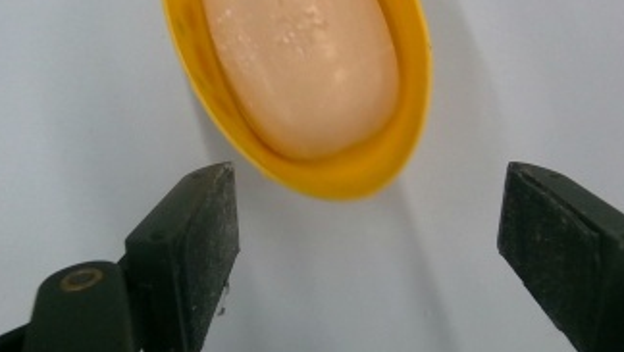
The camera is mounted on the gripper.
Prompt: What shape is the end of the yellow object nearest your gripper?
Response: Rounded, like an oval

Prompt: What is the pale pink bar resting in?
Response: The pale pink bar is resting in a yellow dish.

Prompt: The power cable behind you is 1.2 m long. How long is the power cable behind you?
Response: 1.2 m

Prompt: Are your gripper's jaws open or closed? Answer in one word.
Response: Open

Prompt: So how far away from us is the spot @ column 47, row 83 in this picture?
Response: 0.195 m.

